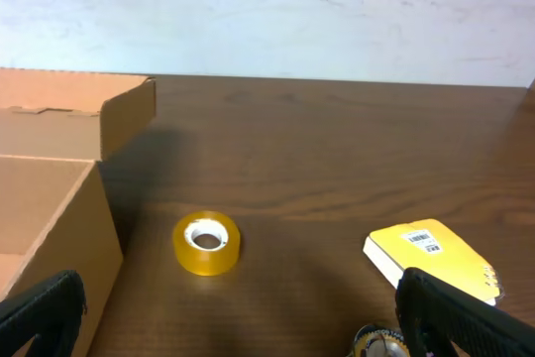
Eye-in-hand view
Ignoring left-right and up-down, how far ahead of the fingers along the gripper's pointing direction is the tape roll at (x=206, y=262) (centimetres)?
12.7 centimeters
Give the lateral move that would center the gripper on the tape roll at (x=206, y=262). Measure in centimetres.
left 2.5 centimeters
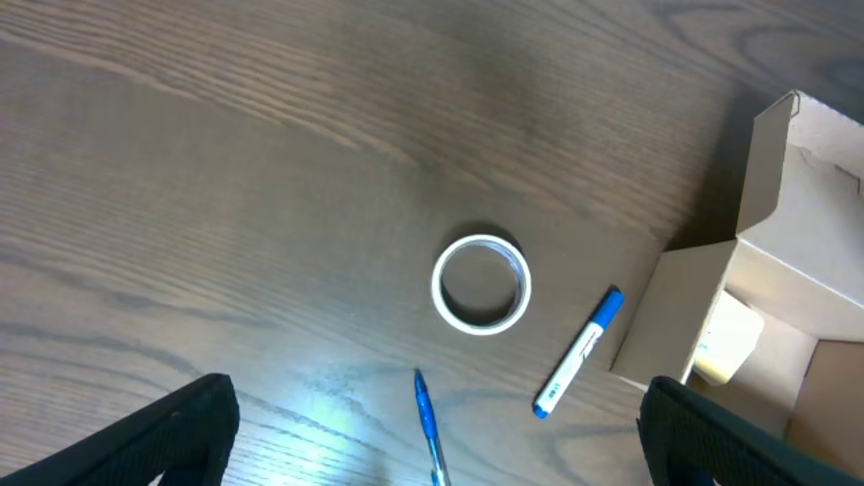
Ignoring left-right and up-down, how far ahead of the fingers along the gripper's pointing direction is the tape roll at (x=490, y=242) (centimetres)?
29.8 centimeters
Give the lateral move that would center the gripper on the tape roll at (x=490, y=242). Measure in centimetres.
right 5.2 centimeters
